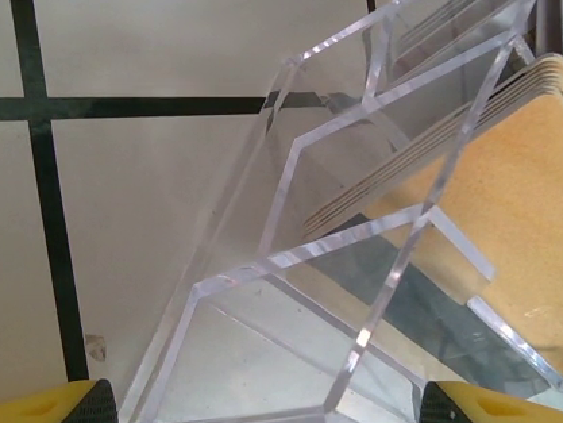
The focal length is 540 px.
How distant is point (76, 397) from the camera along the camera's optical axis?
0.081 meters

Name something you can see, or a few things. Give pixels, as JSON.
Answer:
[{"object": "clear card holder", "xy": [343, 329]}]

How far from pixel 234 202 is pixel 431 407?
2.30 inches

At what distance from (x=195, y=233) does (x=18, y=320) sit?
38 millimetres

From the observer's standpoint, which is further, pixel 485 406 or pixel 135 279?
pixel 135 279

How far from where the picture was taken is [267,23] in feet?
0.423

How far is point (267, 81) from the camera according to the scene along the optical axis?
128mm

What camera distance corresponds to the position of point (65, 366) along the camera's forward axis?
93 millimetres

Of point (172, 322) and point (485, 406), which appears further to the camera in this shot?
point (172, 322)

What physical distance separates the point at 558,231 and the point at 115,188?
0.274 feet

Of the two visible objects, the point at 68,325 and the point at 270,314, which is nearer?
the point at 68,325

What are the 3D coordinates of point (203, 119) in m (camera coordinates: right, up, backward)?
(-0.017, 0.020, -0.115)

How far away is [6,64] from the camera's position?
0.290ft

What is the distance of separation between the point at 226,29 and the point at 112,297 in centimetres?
6.4

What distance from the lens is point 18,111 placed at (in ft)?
0.294

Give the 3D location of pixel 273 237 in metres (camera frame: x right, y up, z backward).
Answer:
(-0.002, -0.006, -0.125)

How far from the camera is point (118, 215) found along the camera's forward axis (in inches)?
3.98

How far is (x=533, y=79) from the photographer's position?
0.285 ft
